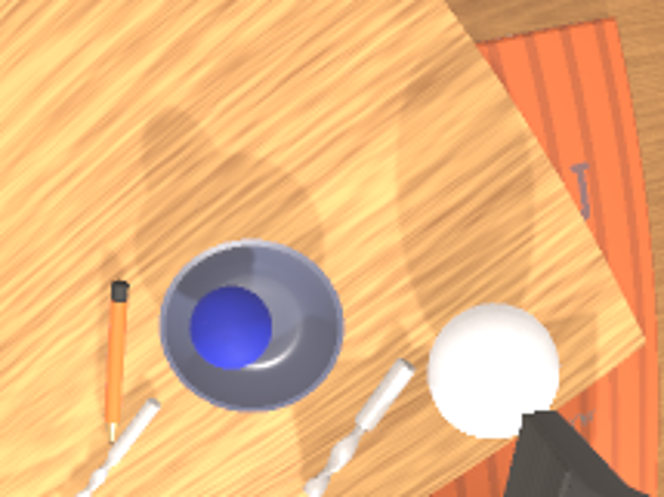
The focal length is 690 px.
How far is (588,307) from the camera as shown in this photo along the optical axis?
1.201 ft

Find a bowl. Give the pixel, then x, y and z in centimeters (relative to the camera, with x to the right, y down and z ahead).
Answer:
(294, 325), at (-1.9, 3.9, 34.8)

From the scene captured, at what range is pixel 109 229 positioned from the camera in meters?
0.331

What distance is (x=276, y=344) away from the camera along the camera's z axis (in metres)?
0.350

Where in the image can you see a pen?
[115,356]

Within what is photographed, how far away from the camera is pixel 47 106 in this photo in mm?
312

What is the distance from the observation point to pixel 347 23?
0.318 metres

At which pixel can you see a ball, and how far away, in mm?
(230, 328), 303 mm
